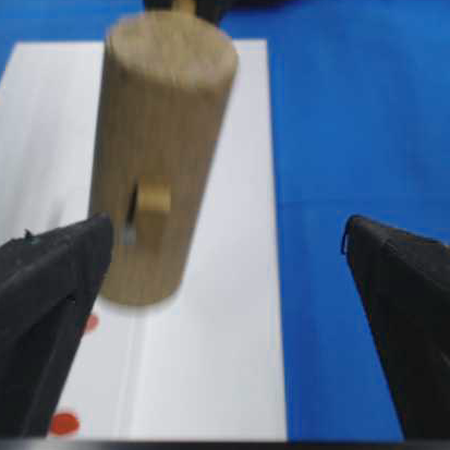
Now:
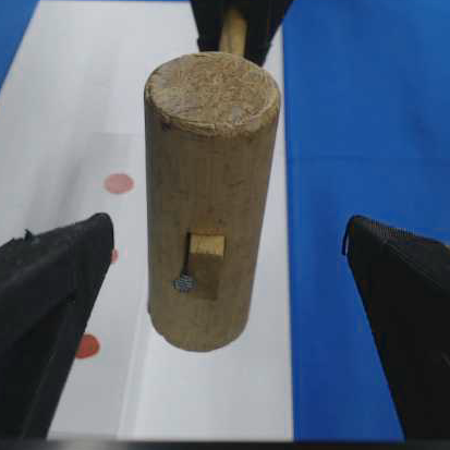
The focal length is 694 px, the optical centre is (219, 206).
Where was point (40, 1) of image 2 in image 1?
[17, 46]
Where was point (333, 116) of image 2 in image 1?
[322, 152]
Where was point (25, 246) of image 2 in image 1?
on the gripper
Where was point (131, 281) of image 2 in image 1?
[115, 343]
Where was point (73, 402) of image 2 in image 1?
out of view
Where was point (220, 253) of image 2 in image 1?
moved
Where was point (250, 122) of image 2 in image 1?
moved
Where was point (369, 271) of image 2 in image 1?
on the gripper
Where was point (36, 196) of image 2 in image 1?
hidden
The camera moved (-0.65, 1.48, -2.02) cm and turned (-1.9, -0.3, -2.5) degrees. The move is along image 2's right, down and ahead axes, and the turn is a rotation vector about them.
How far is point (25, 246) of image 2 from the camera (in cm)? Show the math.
Match in image 1: it moves with the camera, so can't triangulate
Estimated depth ≈ 13.4 cm
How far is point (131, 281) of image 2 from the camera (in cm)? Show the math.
Match in image 1: (115, 343)
Lens distortion: small
Without the rotation = (115, 343) rotated by (1.9, 0.3, 2.5) degrees = (114, 315)
Parallax in y = 315 - 281 = 34 px
Pixels from centre = 315 - 206 = 109 px
Depth = (focal length × move down - pixels from centre × move ahead) / parallax = (694 × 1.48 - 109 × (-2.02)) / 34 = (1027.12 - (-220.18)) / 34 = 1247.3 / 34 = 36.7 cm
